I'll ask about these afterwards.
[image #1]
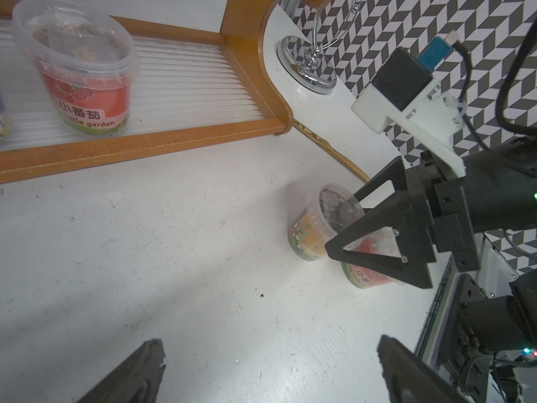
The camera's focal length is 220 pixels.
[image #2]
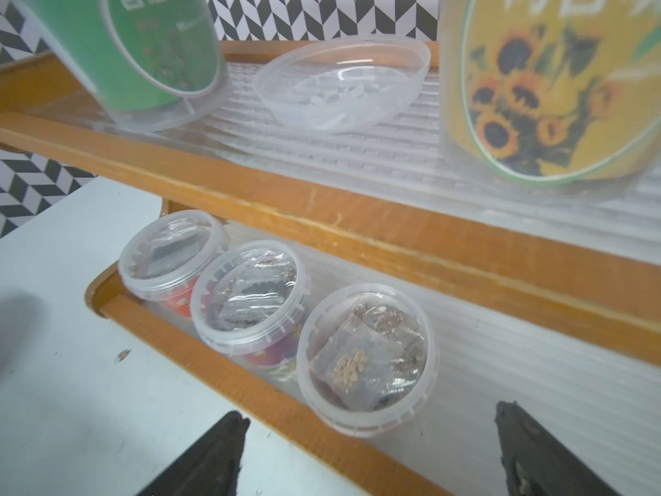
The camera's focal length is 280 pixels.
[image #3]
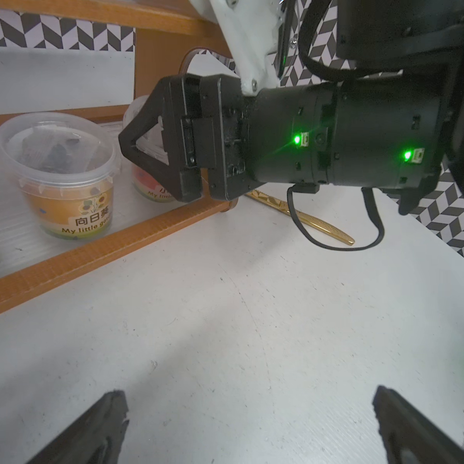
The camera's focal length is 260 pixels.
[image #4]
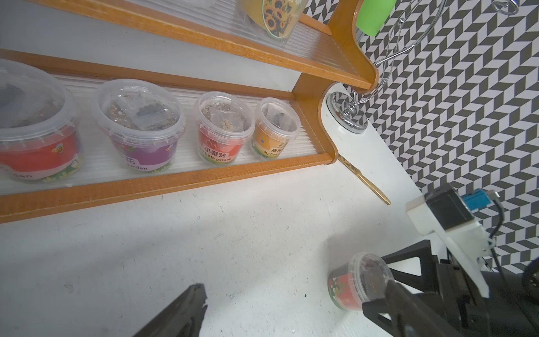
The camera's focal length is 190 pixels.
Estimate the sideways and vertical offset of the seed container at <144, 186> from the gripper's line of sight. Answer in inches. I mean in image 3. left by 3.8, then up by 0.9
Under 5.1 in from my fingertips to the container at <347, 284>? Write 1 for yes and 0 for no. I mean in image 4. 0
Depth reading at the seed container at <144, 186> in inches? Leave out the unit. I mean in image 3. 10.5
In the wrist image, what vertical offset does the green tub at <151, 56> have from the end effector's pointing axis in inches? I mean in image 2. up by 4.2
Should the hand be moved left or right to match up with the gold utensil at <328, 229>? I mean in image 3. right
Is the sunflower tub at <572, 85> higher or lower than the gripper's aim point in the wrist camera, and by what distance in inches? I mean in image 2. up by 3.6
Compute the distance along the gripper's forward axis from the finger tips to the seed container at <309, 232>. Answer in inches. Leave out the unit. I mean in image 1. 5.7
